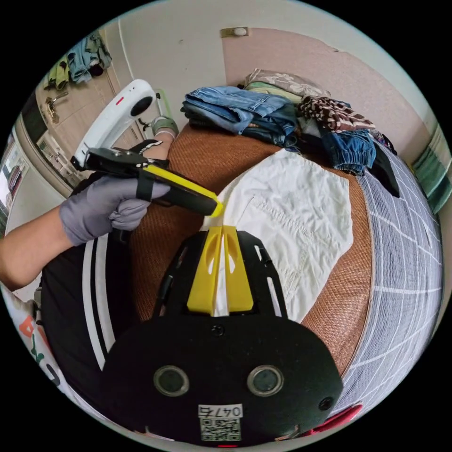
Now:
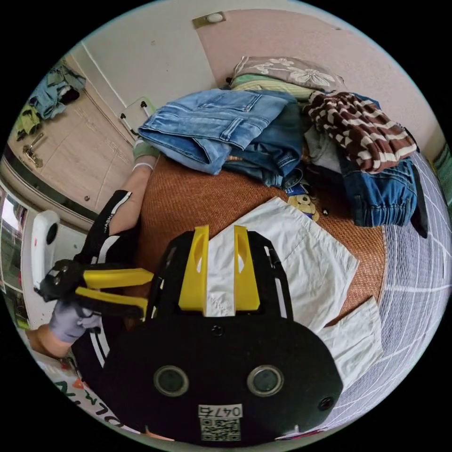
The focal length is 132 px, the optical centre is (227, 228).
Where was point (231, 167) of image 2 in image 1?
[249, 132]
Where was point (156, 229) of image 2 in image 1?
[186, 163]
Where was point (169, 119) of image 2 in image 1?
[210, 95]
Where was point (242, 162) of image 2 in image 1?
[258, 128]
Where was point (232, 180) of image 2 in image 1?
[249, 140]
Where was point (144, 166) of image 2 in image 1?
[167, 133]
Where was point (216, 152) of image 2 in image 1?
[245, 116]
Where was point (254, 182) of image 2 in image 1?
[264, 142]
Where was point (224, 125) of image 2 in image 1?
[250, 103]
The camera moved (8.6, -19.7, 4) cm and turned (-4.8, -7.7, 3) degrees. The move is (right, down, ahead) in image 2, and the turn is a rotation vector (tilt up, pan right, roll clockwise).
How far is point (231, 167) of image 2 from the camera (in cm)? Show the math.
In image 1: (249, 132)
Lens distortion: too large to triangulate
Depth ≈ 26.1 cm
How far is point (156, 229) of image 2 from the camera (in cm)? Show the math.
In image 1: (186, 163)
Lens distortion: too large to triangulate
Depth ≈ 27.7 cm
